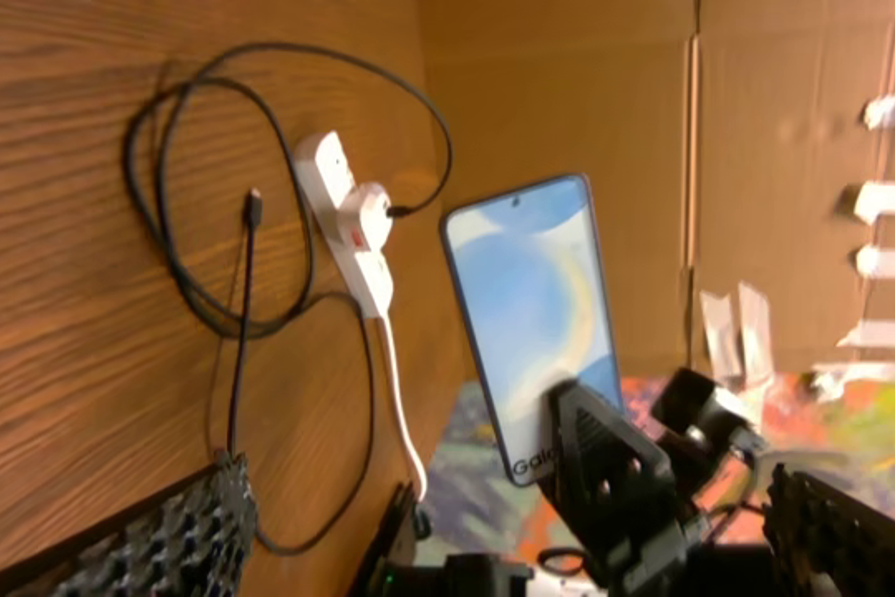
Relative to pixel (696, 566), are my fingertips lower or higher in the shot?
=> Higher.
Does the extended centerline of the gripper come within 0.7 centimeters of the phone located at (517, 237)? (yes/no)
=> No.
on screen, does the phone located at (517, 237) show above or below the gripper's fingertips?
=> Above.
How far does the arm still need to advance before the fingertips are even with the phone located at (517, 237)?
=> Around 18.2 centimeters.
